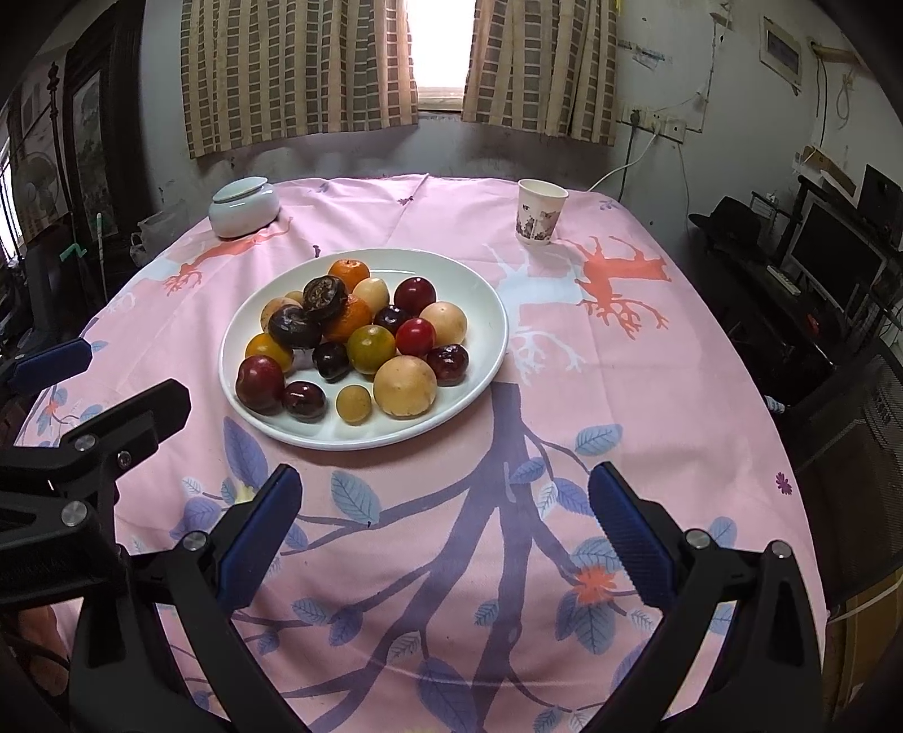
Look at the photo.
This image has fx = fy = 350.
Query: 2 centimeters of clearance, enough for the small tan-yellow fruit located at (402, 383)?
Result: no
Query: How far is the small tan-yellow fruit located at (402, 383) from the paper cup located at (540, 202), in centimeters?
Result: Between the small tan-yellow fruit located at (402, 383) and the paper cup located at (540, 202), the distance is 32.6 centimeters.
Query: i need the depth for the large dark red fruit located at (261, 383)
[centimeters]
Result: Along the camera's viewing axis, the large dark red fruit located at (261, 383) is 22.0 centimeters out.
